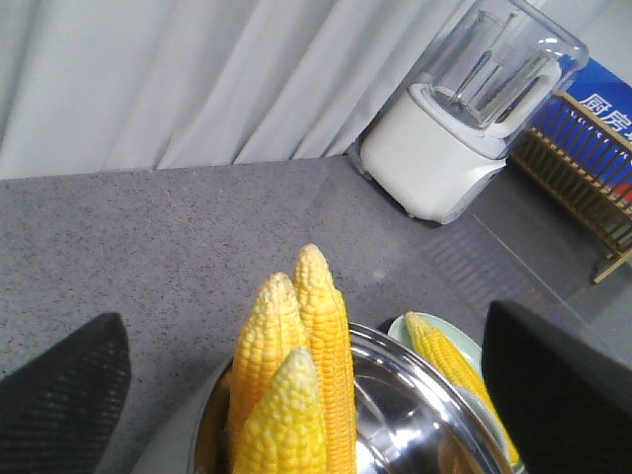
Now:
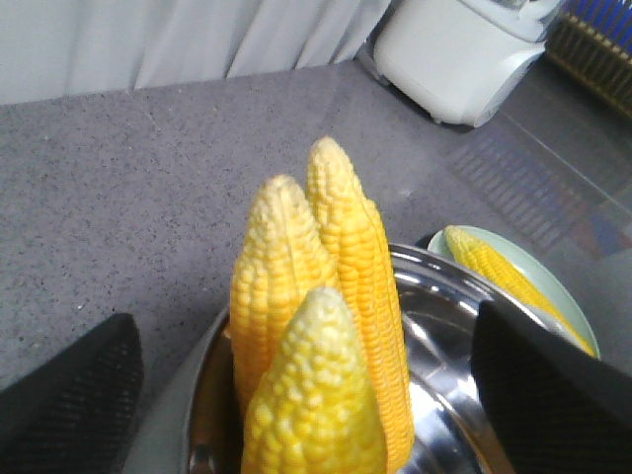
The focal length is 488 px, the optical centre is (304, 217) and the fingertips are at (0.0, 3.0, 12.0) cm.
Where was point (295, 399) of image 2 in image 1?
[276, 418]
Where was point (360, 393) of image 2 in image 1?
[315, 419]
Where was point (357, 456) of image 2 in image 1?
[310, 460]
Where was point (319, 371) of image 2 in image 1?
[292, 400]
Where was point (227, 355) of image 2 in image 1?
[223, 398]
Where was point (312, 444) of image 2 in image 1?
[283, 447]
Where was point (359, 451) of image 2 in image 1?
[311, 457]
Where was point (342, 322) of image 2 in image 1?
[309, 371]
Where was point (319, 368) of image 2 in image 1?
[292, 398]
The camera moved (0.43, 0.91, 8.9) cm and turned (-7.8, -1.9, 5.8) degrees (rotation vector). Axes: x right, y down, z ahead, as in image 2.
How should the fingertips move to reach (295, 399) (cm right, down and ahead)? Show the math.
In image 1: (276, 418)
Lens distortion: small
Without the rotation = (276, 418) rotated by (7.8, 1.9, -5.8) degrees = (309, 345)
Parallax in y = 345 - 399 = -54 px
Pixels from centre = 345 - 217 = 128 px
Depth = (focal length * move down - pixels from centre * move ahead) / parallax = (488 * 0.91 - 128 * 8.9) / (-54) = (444.08 - 1139.2) / (-54) = -695.12 / (-54) = 12.9 cm
Right of the camera = (x - centre x) * depth / focal length = (295 - 304) * 12.9 / 488 = -0.2 cm
Down from the camera = (y - centre y) * depth / focal length = (399 - 217) * 12.9 / 488 = 4.8 cm
Offset = (right, down, depth) - fingertips = (-0.2, 4.8, 12.9) - (0.0, 3.0, 12.0) = (-0.2, 1.8, 0.9) cm
Would closing now pinch that exact spot? no
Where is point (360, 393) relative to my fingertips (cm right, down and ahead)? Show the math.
In image 1: (315, 419)
Lens distortion: small
Without the rotation = (315, 419) rotated by (7.8, 1.9, -5.8) degrees = (347, 342)
Parallax in y = 342 - 393 = -51 px
Pixels from centre = 342 - 217 = 125 px
Depth = (focal length * move down - pixels from centre * move ahead) / parallax = (488 * 0.91 - 125 * 8.9) / (-51) = (444.08 - 1112.5) / (-51) = -668.42 / (-51) = 13.1 cm
Right of the camera = (x - centre x) * depth / focal length = (360 - 304) * 13.1 / 488 = 1.5 cm
Down from the camera = (y - centre y) * depth / focal length = (393 - 217) * 13.1 / 488 = 4.7 cm
Offset = (right, down, depth) - fingertips = (1.5, 4.7, 13.1) - (0.0, 3.0, 12.0) = (1.5, 1.7, 1.1) cm
Would closing now pinch that exact spot? no
